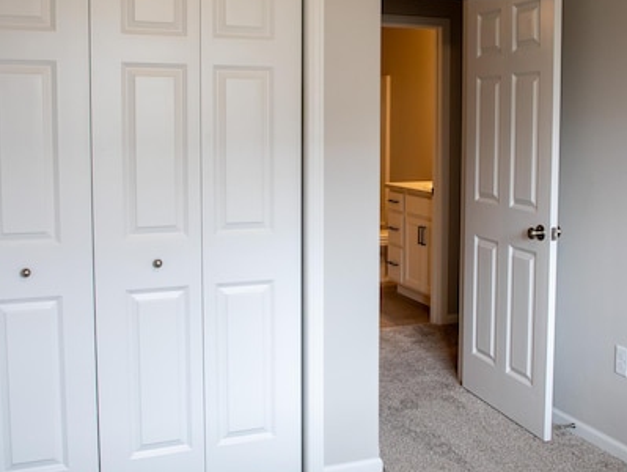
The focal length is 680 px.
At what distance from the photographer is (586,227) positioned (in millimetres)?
3044

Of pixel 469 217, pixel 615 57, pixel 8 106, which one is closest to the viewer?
pixel 8 106

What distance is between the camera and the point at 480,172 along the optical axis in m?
3.40

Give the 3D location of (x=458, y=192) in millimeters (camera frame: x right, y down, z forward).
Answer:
(1022, -306, 4776)

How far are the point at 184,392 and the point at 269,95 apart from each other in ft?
3.76

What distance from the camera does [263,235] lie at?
2620mm

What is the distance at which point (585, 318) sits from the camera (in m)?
3.10

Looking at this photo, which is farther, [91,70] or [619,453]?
[619,453]

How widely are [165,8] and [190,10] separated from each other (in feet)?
0.28

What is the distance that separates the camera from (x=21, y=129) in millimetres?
2335

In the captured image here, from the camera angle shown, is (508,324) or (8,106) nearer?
(8,106)

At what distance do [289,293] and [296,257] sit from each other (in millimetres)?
142

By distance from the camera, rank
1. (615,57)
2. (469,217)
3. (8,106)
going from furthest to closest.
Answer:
(469,217) > (615,57) > (8,106)

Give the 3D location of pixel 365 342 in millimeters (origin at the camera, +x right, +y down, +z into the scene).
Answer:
(209, 420, 2767)

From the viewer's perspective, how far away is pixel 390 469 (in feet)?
9.35

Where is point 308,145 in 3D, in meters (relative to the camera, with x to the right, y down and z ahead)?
(-0.02, -0.34, 2.57)

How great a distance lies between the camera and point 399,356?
4189mm

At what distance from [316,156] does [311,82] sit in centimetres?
28

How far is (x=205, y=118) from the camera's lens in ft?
8.16

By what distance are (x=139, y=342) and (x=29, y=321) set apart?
0.37 metres

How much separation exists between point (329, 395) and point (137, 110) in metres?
1.31

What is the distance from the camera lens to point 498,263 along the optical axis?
3.29 metres

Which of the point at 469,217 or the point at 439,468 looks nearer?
the point at 439,468
